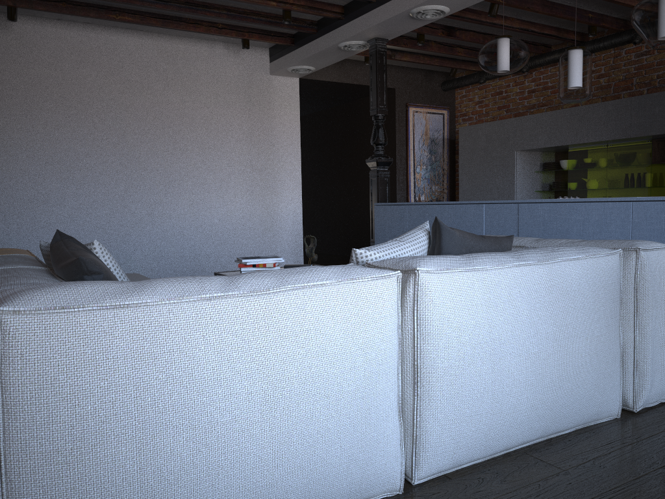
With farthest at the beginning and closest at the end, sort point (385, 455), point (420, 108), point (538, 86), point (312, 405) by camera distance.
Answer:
point (420, 108), point (538, 86), point (385, 455), point (312, 405)

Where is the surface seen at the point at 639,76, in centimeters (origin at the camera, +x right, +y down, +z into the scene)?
(329, -189, 616)

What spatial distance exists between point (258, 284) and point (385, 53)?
4.55 meters

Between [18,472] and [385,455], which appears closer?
[18,472]

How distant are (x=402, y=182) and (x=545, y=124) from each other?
2.25m

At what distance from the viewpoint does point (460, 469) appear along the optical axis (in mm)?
1811

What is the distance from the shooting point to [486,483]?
5.63ft

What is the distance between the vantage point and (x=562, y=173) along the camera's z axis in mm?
7041

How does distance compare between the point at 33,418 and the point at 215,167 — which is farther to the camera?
the point at 215,167

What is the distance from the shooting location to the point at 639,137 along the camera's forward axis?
18.2 ft

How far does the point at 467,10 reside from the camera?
222 inches

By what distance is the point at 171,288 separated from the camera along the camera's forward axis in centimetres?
135

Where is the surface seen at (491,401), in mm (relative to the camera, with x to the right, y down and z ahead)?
(493, 457, 1781)

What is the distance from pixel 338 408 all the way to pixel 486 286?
63cm

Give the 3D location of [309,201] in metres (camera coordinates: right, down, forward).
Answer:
(-0.41, -0.93, 10.24)

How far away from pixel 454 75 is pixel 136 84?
4101 millimetres

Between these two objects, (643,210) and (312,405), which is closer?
(312,405)

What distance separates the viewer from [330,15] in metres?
5.44

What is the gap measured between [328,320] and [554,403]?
947mm

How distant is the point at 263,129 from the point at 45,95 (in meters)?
2.38

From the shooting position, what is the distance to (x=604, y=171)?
6.17 m

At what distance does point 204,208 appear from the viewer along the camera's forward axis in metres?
6.65

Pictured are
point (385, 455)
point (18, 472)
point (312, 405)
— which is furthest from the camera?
point (385, 455)
